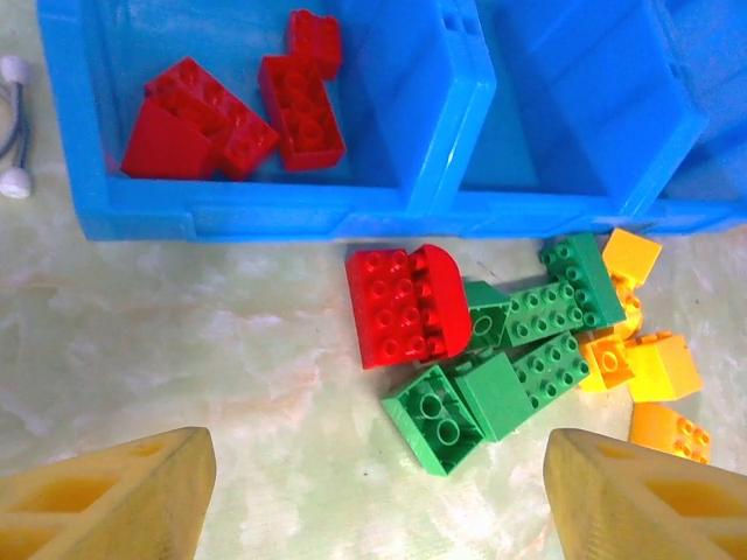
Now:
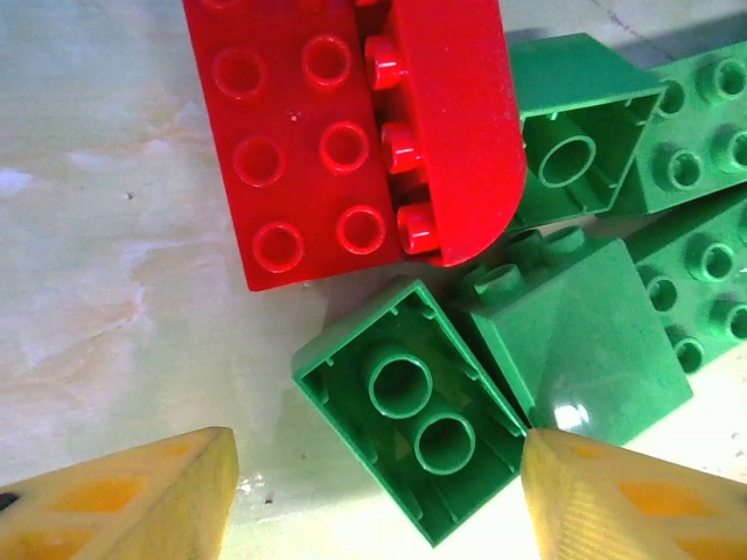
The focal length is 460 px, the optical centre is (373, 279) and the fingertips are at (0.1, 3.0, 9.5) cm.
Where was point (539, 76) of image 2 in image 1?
[471, 294]
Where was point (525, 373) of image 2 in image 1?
[478, 399]
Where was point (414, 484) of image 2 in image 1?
[436, 450]
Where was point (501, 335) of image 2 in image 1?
[468, 382]
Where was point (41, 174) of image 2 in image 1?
[285, 318]
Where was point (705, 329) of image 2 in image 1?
[539, 392]
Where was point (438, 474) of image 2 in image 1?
[446, 444]
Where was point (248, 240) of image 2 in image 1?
[379, 345]
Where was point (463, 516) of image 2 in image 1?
[457, 462]
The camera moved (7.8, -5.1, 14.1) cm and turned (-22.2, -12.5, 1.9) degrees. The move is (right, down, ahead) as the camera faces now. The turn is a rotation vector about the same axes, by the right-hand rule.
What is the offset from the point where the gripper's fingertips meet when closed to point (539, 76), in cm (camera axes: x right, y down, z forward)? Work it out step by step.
In image 1: (471, 294)
Lens distortion: small
With the camera's turn undone = (471, 294) rotated by (22.2, 12.5, -1.9) degrees = (593, 96)
Disparity in x = 593 - 539 = 54 px
Pixels from centre = 593 - 373 = 220 px
Depth = (focal length * move right - pixels from centre * move ahead) / disparity = (460 * 7.8 - 220 * 14.1) / 54 = (3588 - 3102) / 54 = 486 / 54 = 9.0 cm
Right of the camera = (x - centre x) * depth / focal length = (539 - 373) * 9.0 / 460 = 3.2 cm
Down from the camera = (y - centre y) * depth / focal length = (76 - 279) * 9.0 / 460 = -4.0 cm
Offset = (right, down, depth) - fingertips = (3.2, -4.0, 9.0) - (0.1, 3.0, 9.5) = (3.1, -7.0, -0.5) cm
If I closed now, would that point be between the fingertips? no
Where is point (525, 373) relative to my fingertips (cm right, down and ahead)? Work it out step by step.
In image 1: (478, 399)
Lens distortion: small
With the camera's turn undone = (478, 399) rotated by (22.2, 12.5, -1.9) degrees = (589, 214)
Disparity in y = 214 - 373 = -159 px
Pixels from centre = 214 - 279 = -65 px
Depth = (focal length * move down - pixels from centre * move ahead) / disparity = (460 * (-5.1) - (-65) * 14.1) / (-159) = (-2346 - (-916.5)) / (-159) = -1429.5 / (-159) = 9.0 cm
Right of the camera = (x - centre x) * depth / focal length = (525 - 373) * 9.0 / 460 = 3.0 cm
Down from the camera = (y - centre y) * depth / focal length = (373 - 279) * 9.0 / 460 = 1.8 cm
Offset = (right, down, depth) - fingertips = (3.0, 1.8, 9.0) - (0.1, 3.0, 9.5) = (2.9, -1.2, -0.5) cm
If I closed now, would that point be between the fingertips? maybe
